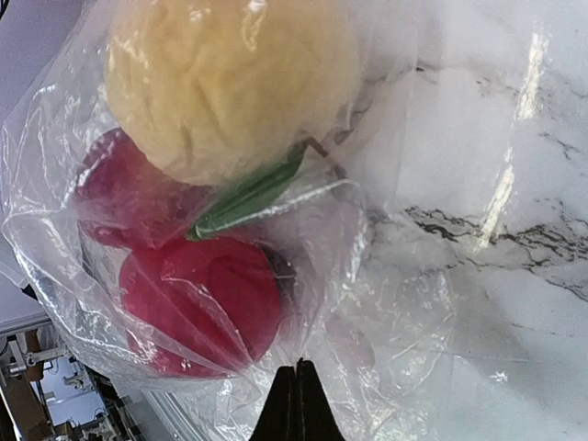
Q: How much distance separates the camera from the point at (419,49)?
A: 0.083 metres
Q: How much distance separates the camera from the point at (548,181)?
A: 0.064 metres
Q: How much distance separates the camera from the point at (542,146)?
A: 0.064 metres
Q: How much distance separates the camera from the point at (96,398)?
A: 2.987 metres
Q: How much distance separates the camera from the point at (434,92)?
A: 0.083 metres
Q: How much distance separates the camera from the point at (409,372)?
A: 0.104 metres
